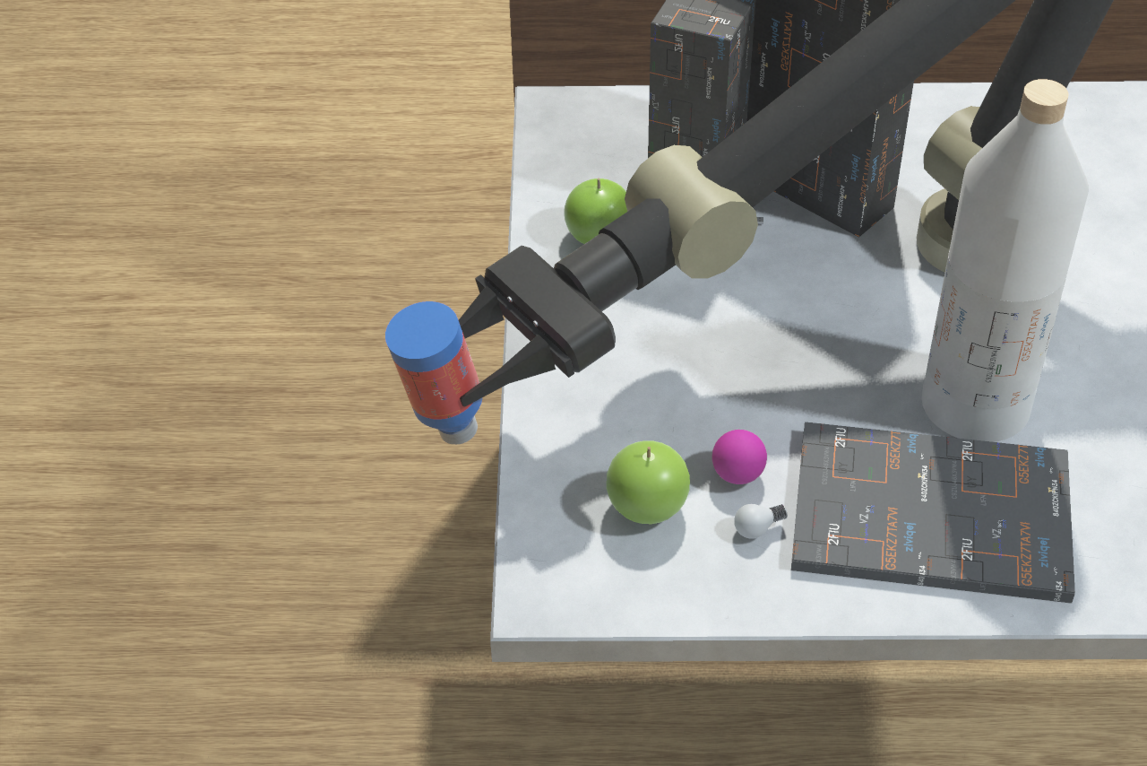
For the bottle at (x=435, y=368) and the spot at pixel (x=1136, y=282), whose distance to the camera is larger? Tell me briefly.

The spot at pixel (x=1136, y=282) sits farther back.

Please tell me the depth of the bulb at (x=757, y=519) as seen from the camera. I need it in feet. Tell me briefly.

The bulb at (x=757, y=519) sits about 4.2 feet away.

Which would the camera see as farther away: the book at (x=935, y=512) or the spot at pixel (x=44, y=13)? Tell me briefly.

The spot at pixel (x=44, y=13), I'd say.

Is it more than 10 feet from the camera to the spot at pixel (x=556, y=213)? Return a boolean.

False

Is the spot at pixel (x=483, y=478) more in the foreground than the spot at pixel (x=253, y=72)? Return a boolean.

True

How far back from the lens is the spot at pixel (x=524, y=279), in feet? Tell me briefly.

4.3 feet or so.

